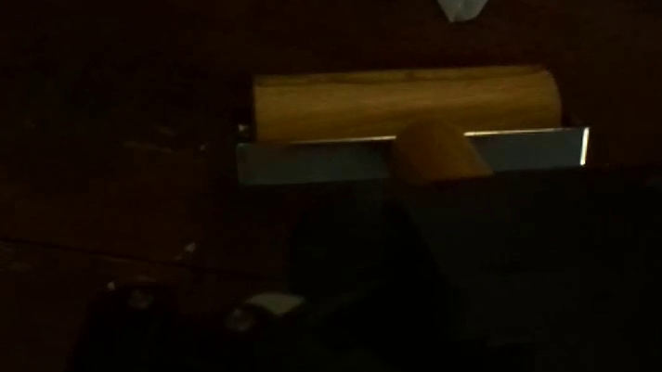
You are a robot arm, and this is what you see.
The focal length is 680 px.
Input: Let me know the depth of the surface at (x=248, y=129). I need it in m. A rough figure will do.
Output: 0.27 m
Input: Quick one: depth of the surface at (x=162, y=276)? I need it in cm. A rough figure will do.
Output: 31 cm
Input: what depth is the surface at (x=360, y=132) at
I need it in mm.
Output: 250 mm
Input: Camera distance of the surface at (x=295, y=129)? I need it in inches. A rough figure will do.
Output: 10 in
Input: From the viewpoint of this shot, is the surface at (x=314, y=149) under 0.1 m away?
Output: no
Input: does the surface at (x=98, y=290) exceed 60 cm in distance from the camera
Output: no
